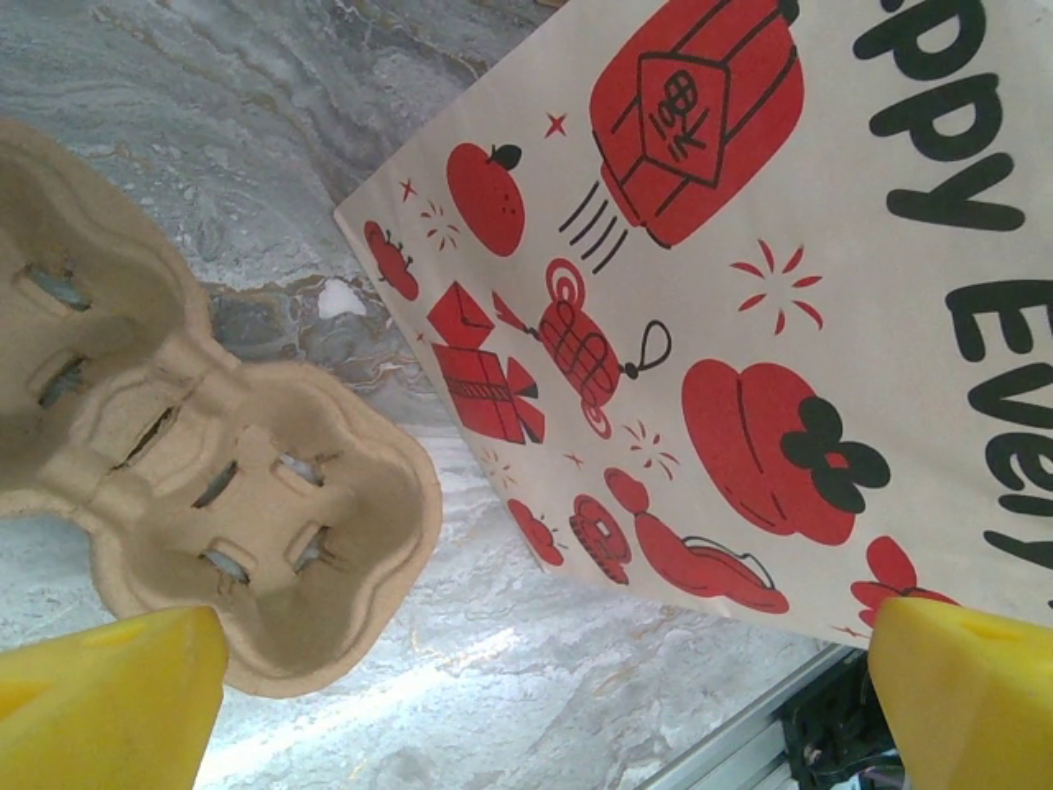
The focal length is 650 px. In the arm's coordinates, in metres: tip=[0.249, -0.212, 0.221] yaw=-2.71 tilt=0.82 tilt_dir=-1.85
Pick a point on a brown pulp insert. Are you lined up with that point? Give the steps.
Brown pulp insert: pixel (232, 486)
Where the gripper would land, going straight down: (256, 544)
Offset right in the image ~ -0.010 m
Offset up in the image ~ 0.023 m
Image right, in the arm's axes = (cos(yaw), sin(yaw)) = (cos(-2.71), sin(-2.71)) = (-0.908, -0.418)
Image up, in the arm's axes = (-sin(yaw), cos(yaw)) = (0.418, -0.908)
Move = offset right * image right + offset up * image up = -0.010 * (-0.908, -0.418) + 0.023 * (0.418, -0.908) = (0.019, -0.017) m
New position = tip + move = (0.249, -0.212) + (0.019, -0.017) = (0.268, -0.229) m
Length of the move = sqrt(0.019**2 + (-0.017)**2) = 0.025 m
Lined up (within 0.02 m)? 0.025 >= 0.02, so no
